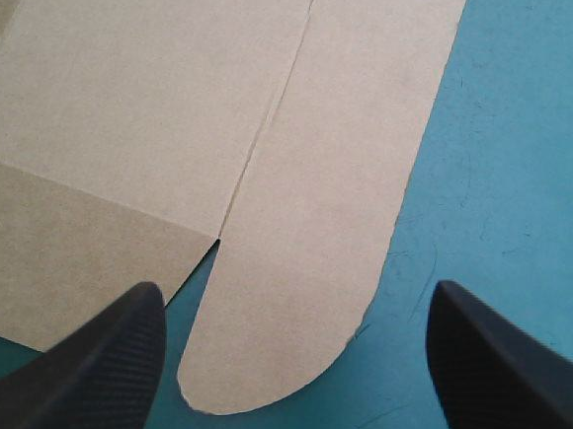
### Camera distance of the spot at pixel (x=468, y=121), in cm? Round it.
About 32 cm

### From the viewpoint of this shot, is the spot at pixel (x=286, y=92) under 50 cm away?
Yep

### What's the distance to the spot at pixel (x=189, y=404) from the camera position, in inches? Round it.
About 11 in

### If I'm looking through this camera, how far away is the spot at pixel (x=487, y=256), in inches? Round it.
About 12 in

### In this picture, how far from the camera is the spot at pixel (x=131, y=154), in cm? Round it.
About 32 cm

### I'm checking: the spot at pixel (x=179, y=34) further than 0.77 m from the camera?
Nope

